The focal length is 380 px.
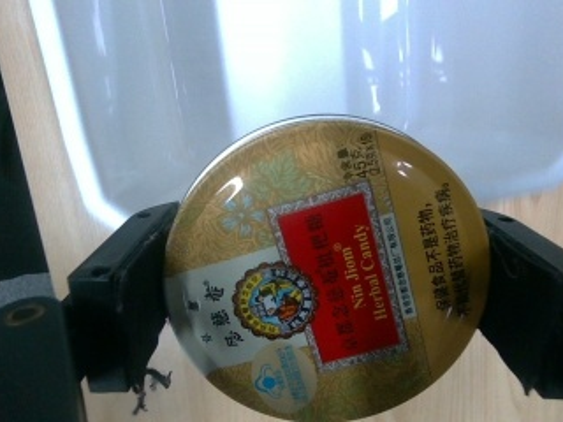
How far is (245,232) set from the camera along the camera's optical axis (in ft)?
0.255

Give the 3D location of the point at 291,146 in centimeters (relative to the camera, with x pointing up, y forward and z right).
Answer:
(1.2, 7.4, 0.2)

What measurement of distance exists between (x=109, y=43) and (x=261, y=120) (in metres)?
0.102

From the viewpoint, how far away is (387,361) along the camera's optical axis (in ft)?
0.277

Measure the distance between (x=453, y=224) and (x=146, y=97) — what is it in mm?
213

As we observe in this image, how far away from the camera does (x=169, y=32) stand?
23.1cm

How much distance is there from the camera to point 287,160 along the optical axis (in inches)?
2.95

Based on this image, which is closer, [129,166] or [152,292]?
[152,292]

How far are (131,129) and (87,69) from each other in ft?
0.138

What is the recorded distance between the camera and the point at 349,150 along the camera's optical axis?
0.075 metres

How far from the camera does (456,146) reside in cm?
26.6

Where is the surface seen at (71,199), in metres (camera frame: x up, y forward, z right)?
(0.008, 0.251, -0.139)

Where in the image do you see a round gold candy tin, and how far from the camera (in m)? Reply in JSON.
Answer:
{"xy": [326, 268], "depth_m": 0.079}

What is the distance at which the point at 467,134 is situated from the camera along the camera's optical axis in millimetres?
264

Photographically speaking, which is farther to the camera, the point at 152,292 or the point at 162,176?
the point at 162,176

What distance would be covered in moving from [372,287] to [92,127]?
219 mm

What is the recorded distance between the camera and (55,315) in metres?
0.064

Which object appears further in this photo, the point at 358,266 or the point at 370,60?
the point at 370,60
